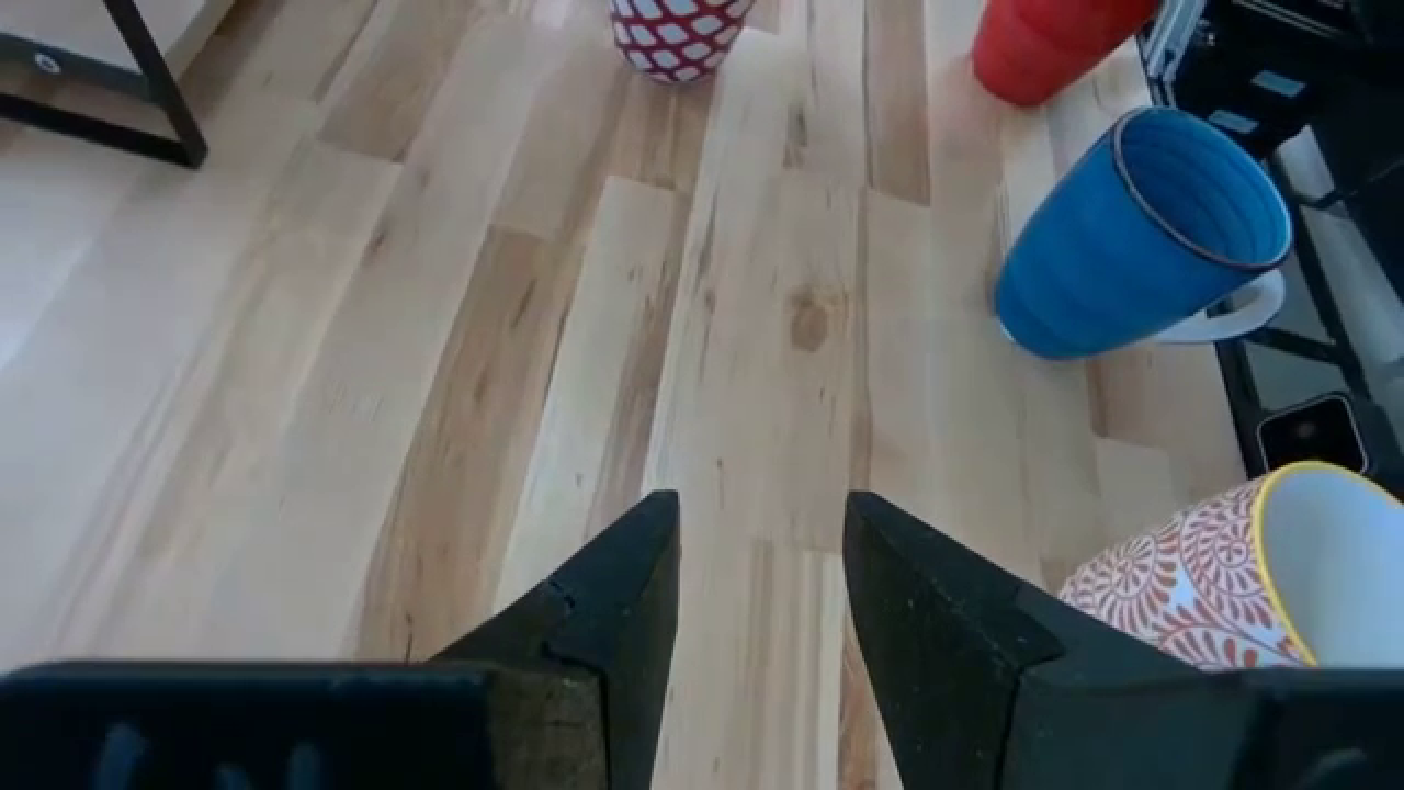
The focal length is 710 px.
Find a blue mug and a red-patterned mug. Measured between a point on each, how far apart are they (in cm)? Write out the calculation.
Blue mug: pixel (1157, 233), depth ≈ 27.9 cm
Red-patterned mug: pixel (1260, 584), depth ≈ 20.8 cm
Gap in the image plane ≈ 12.1 cm
Depth gap = 27.9 − 20.8 = 7.1 cm
Straight-line distance = √(gap in the image plane² + depth gap²) = √(12.1² + 7.1²) = 14.0 cm
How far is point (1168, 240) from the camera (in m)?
0.278
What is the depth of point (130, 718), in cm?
3.5
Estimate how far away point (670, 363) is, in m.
0.310
